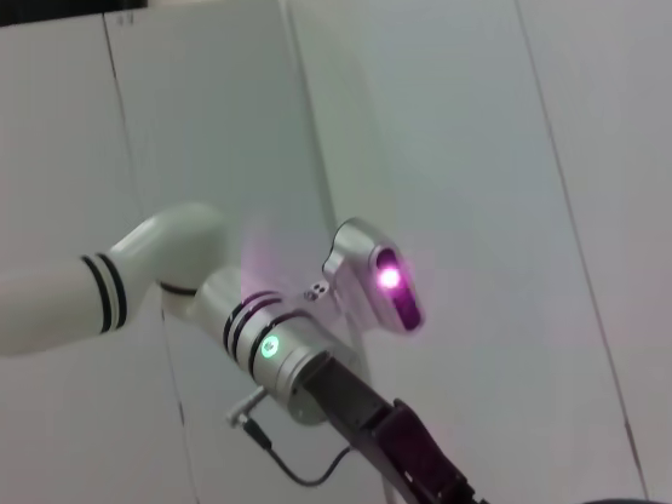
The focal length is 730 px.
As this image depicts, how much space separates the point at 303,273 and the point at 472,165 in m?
0.604

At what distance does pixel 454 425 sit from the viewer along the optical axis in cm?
105.4

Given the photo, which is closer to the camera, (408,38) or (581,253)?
(581,253)

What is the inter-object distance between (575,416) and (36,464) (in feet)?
3.068

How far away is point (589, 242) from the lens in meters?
0.708

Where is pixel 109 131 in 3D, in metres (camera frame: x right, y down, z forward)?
(-0.431, -0.229, 1.396)

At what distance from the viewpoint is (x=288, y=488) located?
1338 mm

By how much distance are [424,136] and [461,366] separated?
0.317 metres

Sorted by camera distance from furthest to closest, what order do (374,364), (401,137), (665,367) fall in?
1. (374,364)
2. (401,137)
3. (665,367)

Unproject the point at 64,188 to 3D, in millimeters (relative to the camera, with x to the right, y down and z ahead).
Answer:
(-501, -117, 1355)

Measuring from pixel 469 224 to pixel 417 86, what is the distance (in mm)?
209

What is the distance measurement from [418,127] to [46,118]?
76.0 cm

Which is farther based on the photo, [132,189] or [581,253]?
[132,189]

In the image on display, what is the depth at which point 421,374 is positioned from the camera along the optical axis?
1.132m

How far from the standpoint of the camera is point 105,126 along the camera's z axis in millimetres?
1396

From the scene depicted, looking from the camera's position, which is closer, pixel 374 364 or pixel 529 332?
pixel 529 332

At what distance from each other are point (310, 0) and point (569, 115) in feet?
2.529

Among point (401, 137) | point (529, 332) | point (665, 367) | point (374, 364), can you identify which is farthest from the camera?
point (374, 364)

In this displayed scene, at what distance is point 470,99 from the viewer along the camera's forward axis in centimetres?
86.2

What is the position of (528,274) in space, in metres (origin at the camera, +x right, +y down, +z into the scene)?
(0.211, 0.025, 0.810)

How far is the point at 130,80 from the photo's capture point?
4.686ft

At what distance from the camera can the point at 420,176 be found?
3.341 feet

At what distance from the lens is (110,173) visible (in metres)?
1.378
